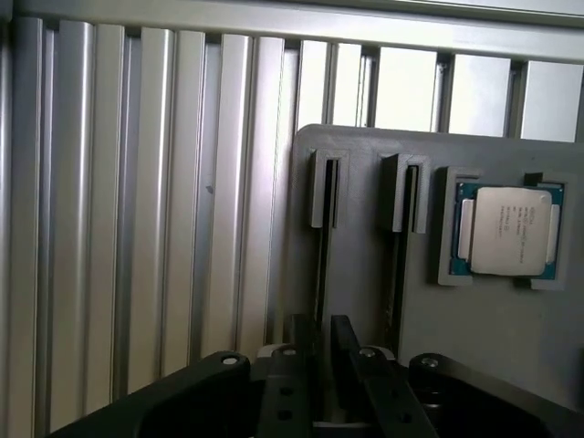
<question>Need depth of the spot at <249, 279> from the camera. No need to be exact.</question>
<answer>19 cm.</answer>
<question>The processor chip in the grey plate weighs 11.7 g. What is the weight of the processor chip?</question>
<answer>11.7 g</answer>
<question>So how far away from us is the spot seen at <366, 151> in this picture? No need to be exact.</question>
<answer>18 cm.</answer>
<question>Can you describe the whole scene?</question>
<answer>A dark gripper reaches in from the bottom of the view over a ribbed metal surface. On the right, a grey plate with raised brackets and slots lies on that surface. A computer processor with a silver lid and a blue-green board sits between two of the brackets.</answer>
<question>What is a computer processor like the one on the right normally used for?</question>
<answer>It carries out a computer's instructions and calculations.</answer>
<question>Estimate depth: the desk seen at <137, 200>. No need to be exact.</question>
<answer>18 cm.</answer>
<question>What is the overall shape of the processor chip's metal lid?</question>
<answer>Roughly square with rounded corners</answer>
